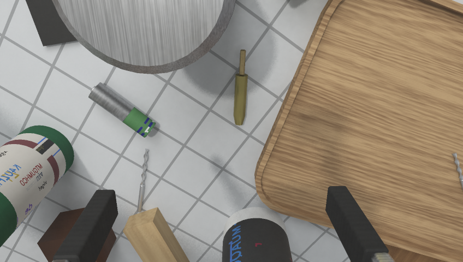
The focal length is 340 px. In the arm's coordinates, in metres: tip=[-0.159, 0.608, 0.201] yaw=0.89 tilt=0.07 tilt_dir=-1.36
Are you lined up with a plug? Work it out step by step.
Plug: at (240, 91)
Spot straight below the gripper: (229, 88)
Gap right in the picture ≈ 0.008 m
Gap up in the picture ≈ 0.001 m
Picture right, in the arm's axes = (cos(yaw), sin(yaw)) = (cos(0.89), sin(0.89)) = (0.629, 0.777)
Picture up, in the arm's axes = (-sin(yaw), cos(yaw)) = (-0.777, 0.629)
Move = gap right · picture right + gap up · picture up = 0.008 · (0.629, 0.777) + 0.001 · (-0.777, 0.629) = (0.004, 0.007) m
Target = tip + move = (-0.159, 0.608) + (0.004, 0.007) = (-0.155, 0.615) m
Distance to move = √(0.004² + 0.007²) = 0.008 m
Lined up (within 0.02 m)? 0.008 < 0.02, so yes
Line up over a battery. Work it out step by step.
Battery: at (122, 109)
Spot straight below the gripper: (229, 88)
Gap right in the picture ≈ -0.078 m
Gap up in the picture ≈ -0.012 m
Picture right, in the arm's axes = (cos(yaw), sin(yaw)) = (cos(0.89), sin(0.89)) = (0.629, 0.777)
Picture up, in the arm's axes = (-sin(yaw), cos(yaw)) = (-0.777, 0.629)
Move = gap right · picture right + gap up · picture up = -0.078 · (0.629, 0.777) + (-0.012) · (-0.777, 0.629) = (-0.040, -0.068) m
Target = tip + move = (-0.159, 0.608) + (-0.040, -0.068) = (-0.199, 0.540) m
Distance to move = √((-0.040)² + (-0.068)²) = 0.079 m
Already lined up (within 0.02 m)? 0.079 ≥ 0.02, so no
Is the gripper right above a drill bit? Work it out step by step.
Drill bit: at (142, 182)
Spot straight below the gripper: (229, 88)
Gap right in the picture ≈ -0.072 m
Gap up in the picture ≈ -0.081 m
Picture right, in the arm's axes = (cos(yaw), sin(yaw)) = (cos(0.89), sin(0.89)) = (0.629, 0.777)
Picture up, in the arm's axes = (-sin(yaw), cos(yaw)) = (-0.777, 0.629)
Move = gap right · picture right + gap up · picture up = -0.072 · (0.629, 0.777) + (-0.081) · (-0.777, 0.629) = (0.018, -0.107) m
Target = tip + move = (-0.159, 0.608) + (0.018, -0.107) = (-0.141, 0.501) m
Distance to move = √(0.018² + (-0.107)²) = 0.109 m
Lined up (within 0.02 m)? 0.109 ≥ 0.02, so no
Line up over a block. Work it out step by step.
Block: at (153, 238)
Spot straight below the gripper: (229, 88)
Gap right in the picture ≈ -0.064 m
Gap up in the picture ≈ -0.125 m
Picture right, in the arm's axes = (cos(yaw), sin(yaw)) = (cos(0.89), sin(0.89)) = (0.629, 0.777)
Picture up, in the arm's axes = (-sin(yaw), cos(yaw)) = (-0.777, 0.629)
Move = gap right · picture right + gap up · picture up = -0.064 · (0.629, 0.777) + (-0.125) · (-0.777, 0.629) = (0.057, -0.128) m
Target = tip + move = (-0.159, 0.608) + (0.057, -0.128) = (-0.102, 0.480) m
Distance to move = √(0.057² + (-0.128)²) = 0.140 m
Already lined up (within 0.02 m)? 0.140 ≥ 0.02, so no
